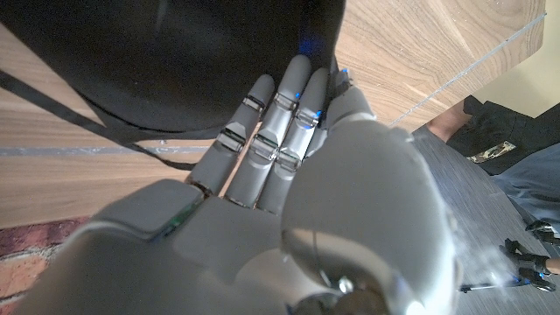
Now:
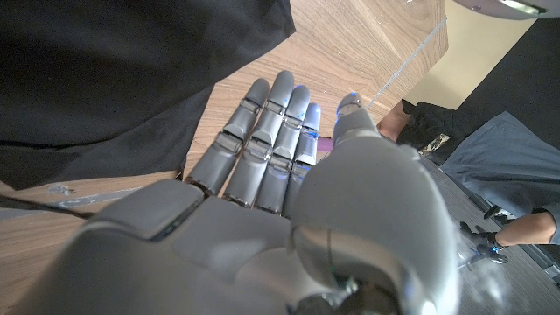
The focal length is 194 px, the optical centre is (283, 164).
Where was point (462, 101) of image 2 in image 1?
[546, 108]
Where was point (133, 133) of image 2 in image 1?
[215, 107]
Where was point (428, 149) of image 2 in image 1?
[484, 155]
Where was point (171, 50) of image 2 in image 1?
[256, 47]
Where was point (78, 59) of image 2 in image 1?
[194, 52]
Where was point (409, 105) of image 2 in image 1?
[477, 103]
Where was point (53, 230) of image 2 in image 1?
[147, 167]
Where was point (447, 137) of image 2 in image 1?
[512, 146]
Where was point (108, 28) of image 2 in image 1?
[217, 30]
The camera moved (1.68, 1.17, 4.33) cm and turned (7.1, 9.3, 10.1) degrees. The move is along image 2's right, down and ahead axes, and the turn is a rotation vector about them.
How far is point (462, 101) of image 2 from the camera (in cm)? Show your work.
In image 1: (546, 108)
Lens distortion: small
Without the rotation = (546, 108) rotated by (-7.1, -9.3, -10.1) degrees = (457, 107)
Disparity in y = 107 - 101 = 6 px, too small to triangulate
Estimated depth: about 139.9 cm
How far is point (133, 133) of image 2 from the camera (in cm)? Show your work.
In image 1: (215, 107)
Lens distortion: small
Without the rotation = (215, 107) rotated by (-7.1, -9.3, -10.1) degrees = (172, 145)
Disparity in x = 172 - 133 = 39 px
Pixels from centre = 172 - 283 = -111 px
Depth = (focal length * move right - pixels from centre * move ahead) / disparity = (194 * 1.68 - (-111) * 4.33) / 39 = (325.92 - (-480.63)) / 39 = 806.55 / 39 = 20.7 cm
